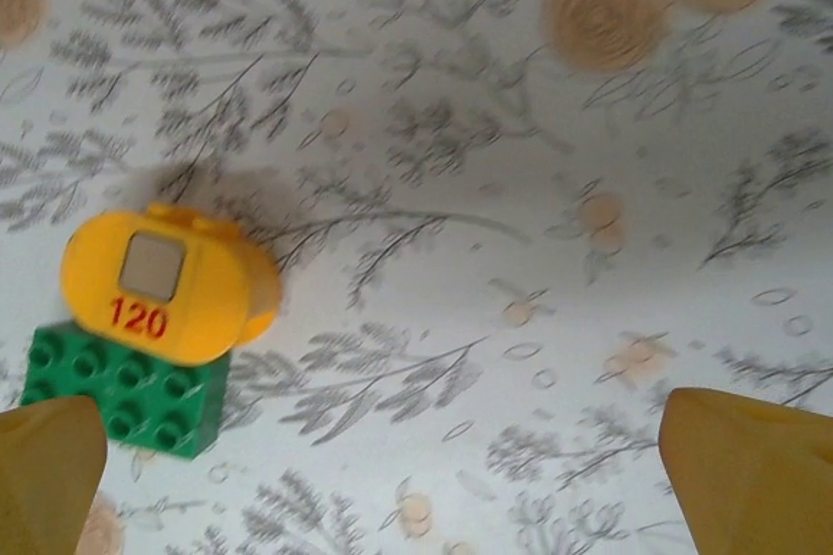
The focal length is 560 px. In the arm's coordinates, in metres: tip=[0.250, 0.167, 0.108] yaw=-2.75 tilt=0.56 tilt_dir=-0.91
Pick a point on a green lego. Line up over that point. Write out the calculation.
Green lego: pixel (157, 404)
Where the gripper would land: (428, 342)
Error right in the image ≈ -0.085 m
Error up in the image ≈ -0.017 m
Image right, in the arm's axes = (cos(yaw), sin(yaw)) = (cos(-2.75), sin(-2.75)) = (-0.924, -0.382)
Image up, in the arm's axes = (-sin(yaw), cos(yaw)) = (0.382, -0.924)
Move = error right × image right + error up × image up = -0.085 × (-0.924, -0.382) + (-0.017) × (0.382, -0.924) = (0.072, 0.048) m
Target = tip + move = (0.250, 0.167) + (0.072, 0.048) = (0.322, 0.215) m
Distance to move = √(0.072² + 0.048²) = 0.087 m
Lined up already (within 0.02 m)? 0.087 ≥ 0.02, so no
